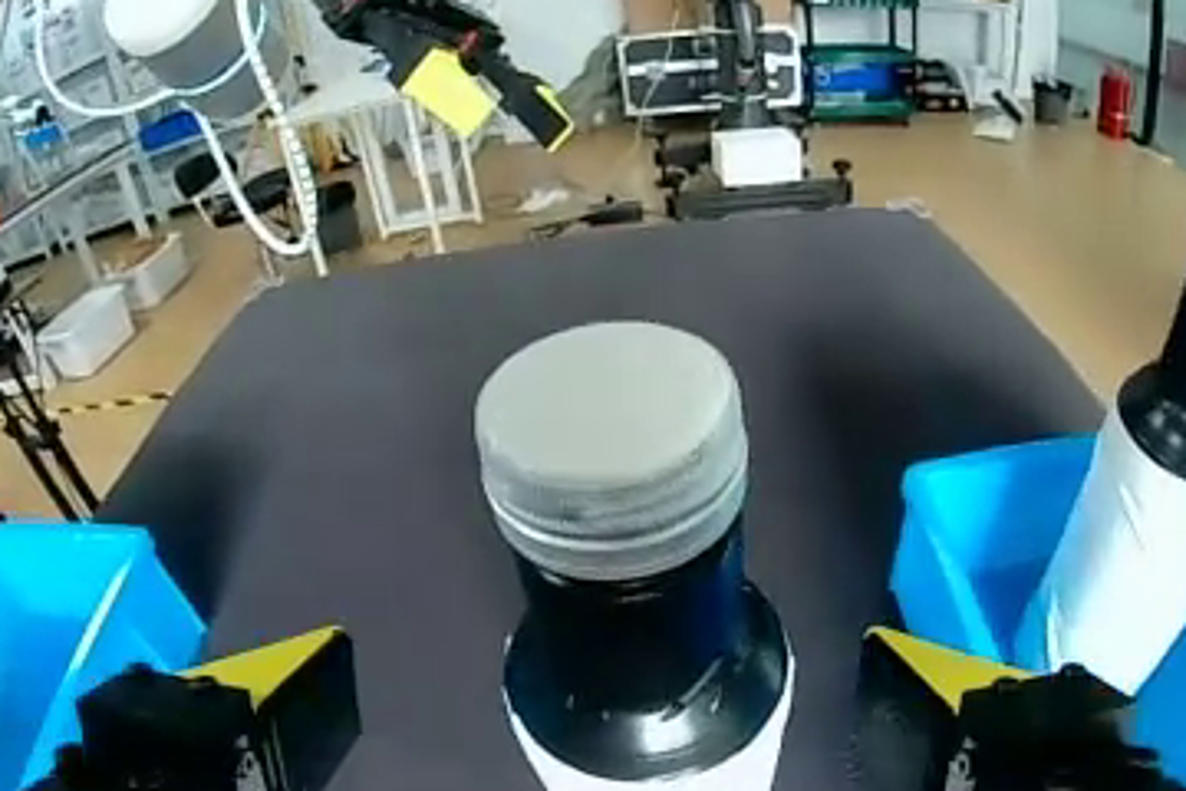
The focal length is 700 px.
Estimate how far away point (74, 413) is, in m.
1.970
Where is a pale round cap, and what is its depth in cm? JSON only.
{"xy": [614, 436], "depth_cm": 9.4}
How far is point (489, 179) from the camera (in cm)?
324.7
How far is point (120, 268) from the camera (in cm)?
252.9
